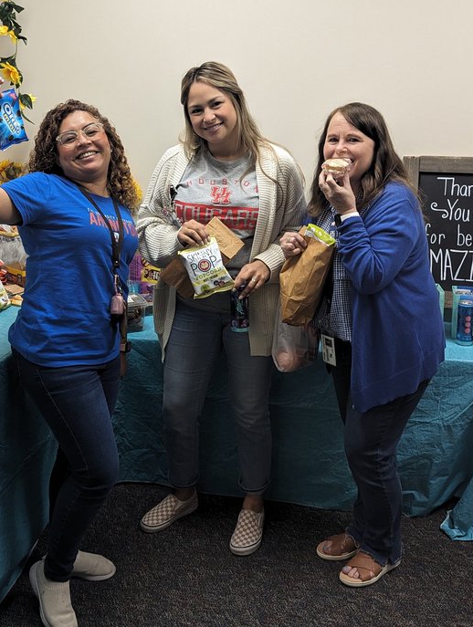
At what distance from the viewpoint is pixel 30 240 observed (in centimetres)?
194

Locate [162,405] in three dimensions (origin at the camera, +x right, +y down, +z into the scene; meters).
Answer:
(-0.26, 0.32, 2.60)

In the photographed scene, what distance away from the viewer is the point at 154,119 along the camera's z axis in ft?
9.67

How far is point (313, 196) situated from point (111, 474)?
1.00 meters

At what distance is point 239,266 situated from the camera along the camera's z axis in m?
2.27

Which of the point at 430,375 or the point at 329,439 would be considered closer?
the point at 430,375

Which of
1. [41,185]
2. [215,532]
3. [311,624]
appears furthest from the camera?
[215,532]

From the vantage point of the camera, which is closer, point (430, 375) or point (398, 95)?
point (430, 375)

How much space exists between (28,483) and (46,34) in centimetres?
179

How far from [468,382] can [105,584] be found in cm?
135

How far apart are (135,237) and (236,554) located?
1132 mm

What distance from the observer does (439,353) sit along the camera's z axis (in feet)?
7.08

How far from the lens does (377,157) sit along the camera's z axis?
6.59 feet

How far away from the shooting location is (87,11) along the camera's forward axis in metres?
2.84

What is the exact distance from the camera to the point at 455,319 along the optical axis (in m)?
2.68

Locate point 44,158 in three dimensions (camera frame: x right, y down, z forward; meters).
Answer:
(-0.54, -0.44, 1.99)

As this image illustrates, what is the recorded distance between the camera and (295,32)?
2764 millimetres

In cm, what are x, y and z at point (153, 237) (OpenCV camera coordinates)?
(-26, -24, 223)

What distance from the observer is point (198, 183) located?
7.39 feet

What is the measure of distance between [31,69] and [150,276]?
106 cm

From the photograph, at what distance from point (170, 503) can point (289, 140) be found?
1.47 m

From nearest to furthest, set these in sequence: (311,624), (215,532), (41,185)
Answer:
(41,185), (311,624), (215,532)
